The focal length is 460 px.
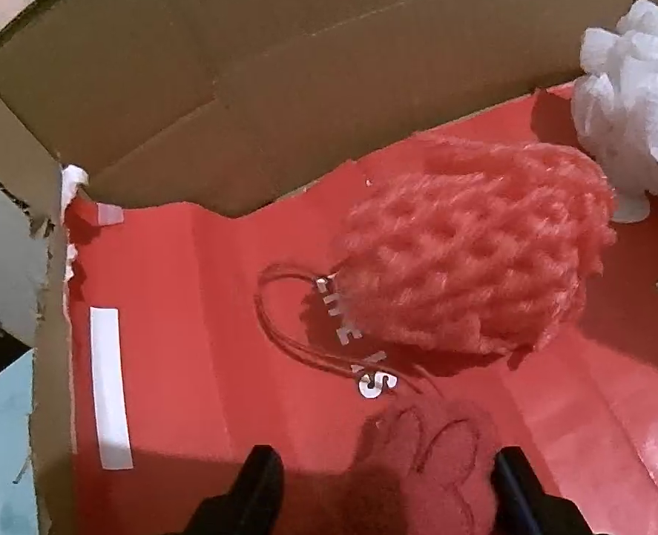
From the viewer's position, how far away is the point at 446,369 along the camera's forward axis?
13.8 centimetres

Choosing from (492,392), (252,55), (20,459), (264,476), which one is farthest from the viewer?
(20,459)

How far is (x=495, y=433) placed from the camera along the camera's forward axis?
0.10 meters

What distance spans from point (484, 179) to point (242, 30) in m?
0.11

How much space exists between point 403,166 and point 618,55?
4.07 inches

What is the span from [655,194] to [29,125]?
0.25 metres

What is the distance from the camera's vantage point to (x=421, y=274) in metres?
0.11

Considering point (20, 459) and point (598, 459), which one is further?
point (20, 459)

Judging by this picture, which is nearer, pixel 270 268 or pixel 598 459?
pixel 598 459

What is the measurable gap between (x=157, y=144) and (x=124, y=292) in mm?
60

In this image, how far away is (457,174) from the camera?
4.26 inches

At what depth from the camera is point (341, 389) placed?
0.15 metres

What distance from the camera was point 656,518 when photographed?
0.291 feet

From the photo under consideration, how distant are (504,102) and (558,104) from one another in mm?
27

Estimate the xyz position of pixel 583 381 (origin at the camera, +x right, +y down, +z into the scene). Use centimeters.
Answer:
(7.7, 3.3, 12.1)

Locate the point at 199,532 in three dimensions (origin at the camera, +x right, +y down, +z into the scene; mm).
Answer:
(-27, 51, 77)

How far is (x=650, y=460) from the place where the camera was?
9.9cm

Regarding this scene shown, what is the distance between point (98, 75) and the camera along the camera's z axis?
5.61 inches

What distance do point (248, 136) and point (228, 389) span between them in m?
0.10

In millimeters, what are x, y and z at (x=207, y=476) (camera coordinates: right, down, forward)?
(-37, 59, 121)

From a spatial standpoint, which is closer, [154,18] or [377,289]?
[377,289]

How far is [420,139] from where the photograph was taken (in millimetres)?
204

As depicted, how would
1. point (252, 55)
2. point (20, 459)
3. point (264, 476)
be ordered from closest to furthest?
point (264, 476)
point (252, 55)
point (20, 459)
